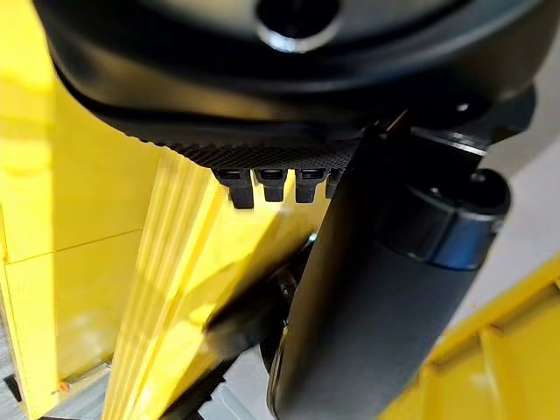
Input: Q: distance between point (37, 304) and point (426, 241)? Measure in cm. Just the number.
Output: 81.3
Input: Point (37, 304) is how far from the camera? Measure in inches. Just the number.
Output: 22.9
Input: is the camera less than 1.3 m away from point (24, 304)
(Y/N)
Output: Y
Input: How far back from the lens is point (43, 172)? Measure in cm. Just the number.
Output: 42.6
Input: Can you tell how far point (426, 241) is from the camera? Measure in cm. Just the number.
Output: 4.7
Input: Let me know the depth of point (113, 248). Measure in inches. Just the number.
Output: 25.4
